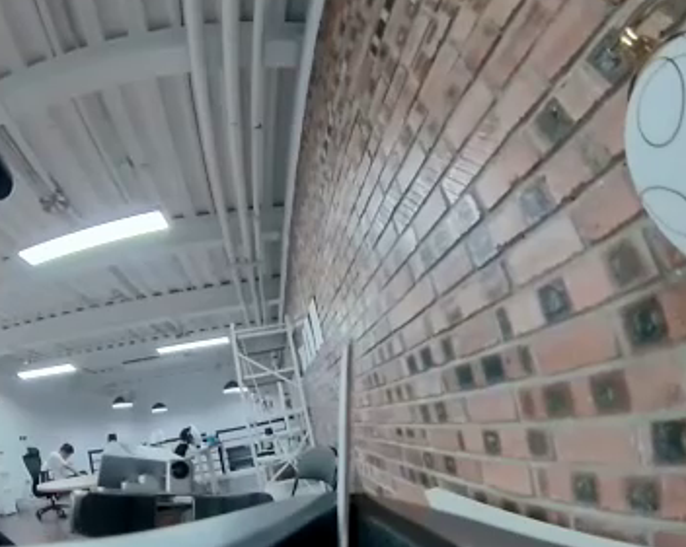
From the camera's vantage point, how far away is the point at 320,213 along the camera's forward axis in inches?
53.61

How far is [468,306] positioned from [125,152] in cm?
248.3

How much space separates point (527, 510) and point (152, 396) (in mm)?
5219

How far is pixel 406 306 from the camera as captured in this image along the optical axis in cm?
67.9

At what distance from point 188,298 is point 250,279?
1236 mm

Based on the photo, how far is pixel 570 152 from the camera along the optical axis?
0.282 metres

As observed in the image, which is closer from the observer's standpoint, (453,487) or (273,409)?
(453,487)

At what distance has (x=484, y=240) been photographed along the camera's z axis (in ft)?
1.414

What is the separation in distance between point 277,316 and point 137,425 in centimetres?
297.3

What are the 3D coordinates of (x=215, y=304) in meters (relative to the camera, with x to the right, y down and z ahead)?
(-1.770, 0.386, 3.897)

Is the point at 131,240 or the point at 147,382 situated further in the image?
the point at 147,382

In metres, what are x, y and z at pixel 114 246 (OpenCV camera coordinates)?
(-2.192, -0.357, 2.484)

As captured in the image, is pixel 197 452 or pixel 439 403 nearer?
pixel 439 403

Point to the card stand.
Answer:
(343,487)

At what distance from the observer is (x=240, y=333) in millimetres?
2852

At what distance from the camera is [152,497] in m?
0.158

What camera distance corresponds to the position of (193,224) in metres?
2.723

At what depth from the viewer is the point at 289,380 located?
277.8 centimetres
